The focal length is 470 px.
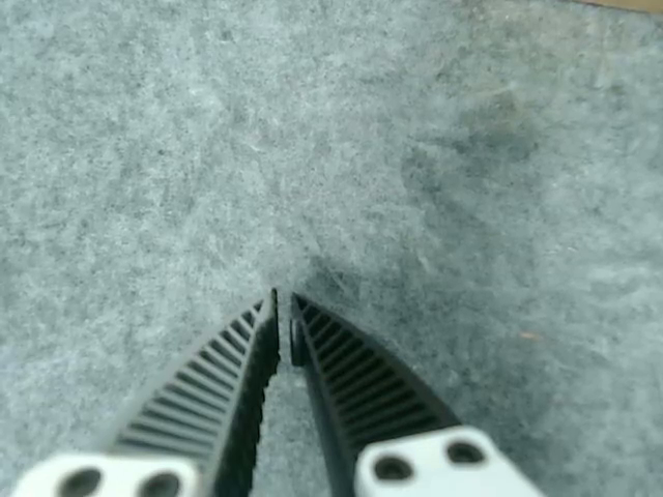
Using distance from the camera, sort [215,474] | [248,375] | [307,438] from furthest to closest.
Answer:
[307,438], [248,375], [215,474]

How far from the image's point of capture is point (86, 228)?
0.152m

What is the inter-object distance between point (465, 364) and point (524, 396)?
0.067 ft

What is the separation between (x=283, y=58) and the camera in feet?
0.548

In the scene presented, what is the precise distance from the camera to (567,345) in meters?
0.149

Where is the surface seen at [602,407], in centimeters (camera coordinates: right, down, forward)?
(8.4, 4.8, 14.5)

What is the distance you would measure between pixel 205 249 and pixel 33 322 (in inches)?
2.26

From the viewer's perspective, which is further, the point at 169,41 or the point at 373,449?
the point at 169,41

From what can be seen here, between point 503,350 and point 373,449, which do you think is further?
point 503,350

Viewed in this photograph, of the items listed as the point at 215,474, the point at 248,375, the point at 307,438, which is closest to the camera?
the point at 215,474

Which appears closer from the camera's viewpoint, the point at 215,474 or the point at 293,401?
the point at 215,474

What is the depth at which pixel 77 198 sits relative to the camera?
15.4 cm

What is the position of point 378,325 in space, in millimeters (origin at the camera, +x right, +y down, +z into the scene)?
(15, 23, 147)

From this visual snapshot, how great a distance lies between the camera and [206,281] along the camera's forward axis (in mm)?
147

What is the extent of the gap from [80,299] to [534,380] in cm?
14.5

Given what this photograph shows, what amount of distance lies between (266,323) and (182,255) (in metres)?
0.051

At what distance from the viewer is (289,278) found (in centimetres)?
14.6

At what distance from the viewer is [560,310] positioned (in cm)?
15.1

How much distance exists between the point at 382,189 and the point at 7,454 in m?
0.140

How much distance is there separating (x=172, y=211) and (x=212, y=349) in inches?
2.65

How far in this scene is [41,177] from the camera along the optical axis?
15.6 centimetres

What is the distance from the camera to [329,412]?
0.085m

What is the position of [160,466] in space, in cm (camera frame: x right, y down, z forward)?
(-2.5, 3.1, 6.8)
